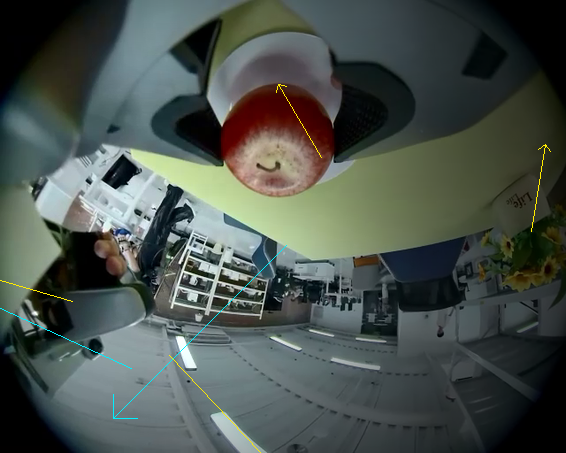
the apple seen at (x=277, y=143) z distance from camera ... 0.06 m
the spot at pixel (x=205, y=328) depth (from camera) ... 3.12 m
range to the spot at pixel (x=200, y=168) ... 0.18 m
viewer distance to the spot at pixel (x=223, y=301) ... 3.69 m
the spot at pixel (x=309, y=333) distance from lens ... 4.80 m
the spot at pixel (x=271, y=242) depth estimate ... 0.88 m
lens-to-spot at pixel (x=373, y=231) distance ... 0.25 m
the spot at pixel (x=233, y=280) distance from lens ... 4.09 m
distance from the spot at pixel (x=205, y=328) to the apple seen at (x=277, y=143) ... 4.91 m
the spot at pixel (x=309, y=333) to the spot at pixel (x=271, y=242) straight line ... 6.07 m
